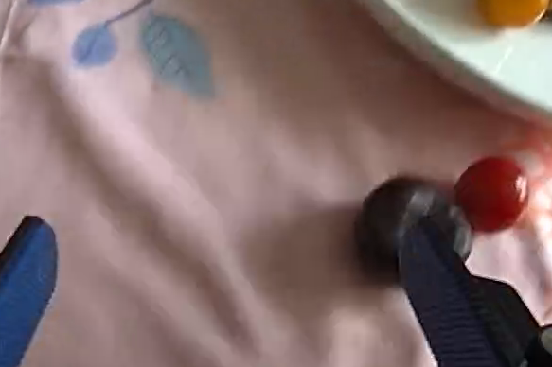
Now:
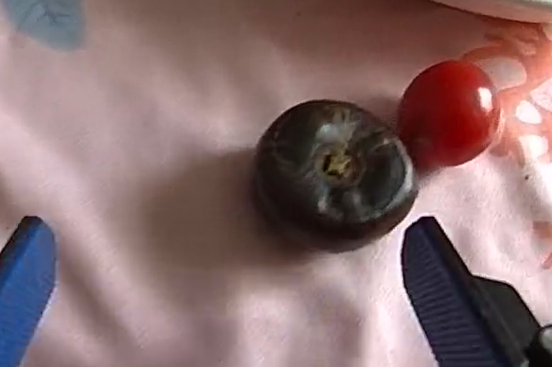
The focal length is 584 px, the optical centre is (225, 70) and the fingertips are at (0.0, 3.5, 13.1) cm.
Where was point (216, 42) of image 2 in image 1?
[321, 113]
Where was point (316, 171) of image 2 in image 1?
[404, 230]
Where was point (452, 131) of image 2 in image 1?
[492, 210]
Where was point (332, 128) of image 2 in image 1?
[418, 199]
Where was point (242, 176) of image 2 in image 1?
[346, 227]
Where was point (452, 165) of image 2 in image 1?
[488, 233]
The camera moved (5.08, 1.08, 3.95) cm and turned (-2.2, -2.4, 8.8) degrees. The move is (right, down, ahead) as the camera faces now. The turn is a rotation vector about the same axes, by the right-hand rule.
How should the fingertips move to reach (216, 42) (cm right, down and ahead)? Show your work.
Match in image 1: (321, 113)
Lens distortion: small
With the camera's turn undone = (321, 113) rotated by (2.2, 2.4, -8.8) degrees = (350, 74)
Shift in x = 350 − 216 = 134 px
Pixels from centre = 350 − 225 = 125 px
Depth = (focal length × move right − pixels from centre × move ahead) / shift = (584 × 5.08 − 125 × 3.95) / 134 = (2966.72 − 493.75) / 134 = 2472.97 / 134 = 18.5 cm
Right of the camera = (x − centre x) × depth / focal length = (216 − 225) × 18.5 / 584 = -0.3 cm
Down from the camera = (y − centre y) × depth / focal length = (42 − 70) × 18.5 / 584 = -0.9 cm
From the fingertips = (right, down, depth) − fingertips = (-0.3, -0.9, 18.5) − (0.0, 3.5, 13.1) = (-0.3, -4.4, 5.4) cm
Would the fingertips close on that exact spot? no
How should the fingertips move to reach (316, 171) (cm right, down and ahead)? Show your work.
Match in image 1: (404, 230)
Lens distortion: too large to triangulate
Depth by eye ≈ 13.5 cm
Right of the camera = (x − centre x) × depth / focal length = (316 − 225) × 13.5 / 584 = 2.1 cm
Down from the camera = (y − centre y) × depth / focal length = (171 − 70) × 13.5 / 584 = 2.3 cm
From the fingertips = (right, down, depth) − fingertips = (2.1, 2.3, 13.5) − (0.0, 3.5, 13.1) = (2.1, -1.2, 0.4) cm
Would the fingertips close on that exact spot? maybe
